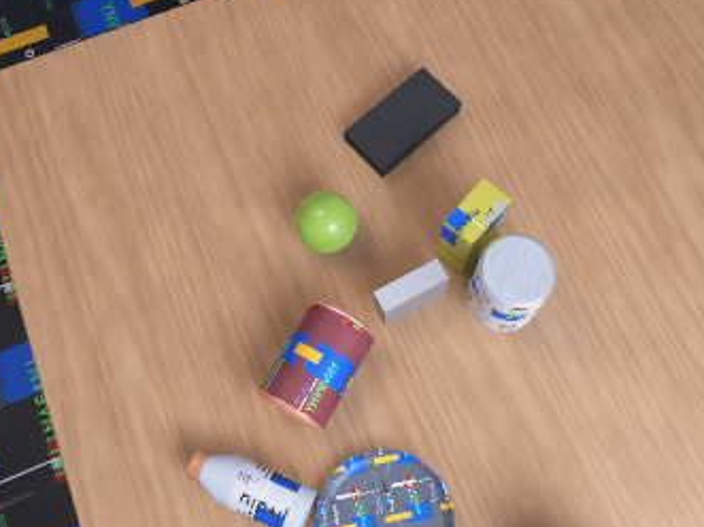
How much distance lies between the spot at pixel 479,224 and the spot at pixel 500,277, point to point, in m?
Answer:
Roughly 0.055 meters
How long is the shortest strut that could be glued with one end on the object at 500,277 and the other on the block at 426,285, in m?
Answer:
Roughly 0.024 meters
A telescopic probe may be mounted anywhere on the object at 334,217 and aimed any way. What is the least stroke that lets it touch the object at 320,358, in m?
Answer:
Roughly 0.056 meters
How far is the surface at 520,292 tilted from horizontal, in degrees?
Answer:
Roughly 2°
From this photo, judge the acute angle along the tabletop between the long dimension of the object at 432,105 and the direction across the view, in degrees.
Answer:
Roughly 42°
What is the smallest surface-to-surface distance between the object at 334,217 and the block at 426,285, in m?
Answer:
Roughly 0.065 meters
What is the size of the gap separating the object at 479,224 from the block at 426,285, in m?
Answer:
Roughly 0.018 meters
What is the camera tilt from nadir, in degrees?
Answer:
Roughly 17°
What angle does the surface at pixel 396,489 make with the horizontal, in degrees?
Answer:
Roughly 0°
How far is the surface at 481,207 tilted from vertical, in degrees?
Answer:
Roughly 89°
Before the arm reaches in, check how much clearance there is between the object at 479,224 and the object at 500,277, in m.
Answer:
Roughly 0.010 meters
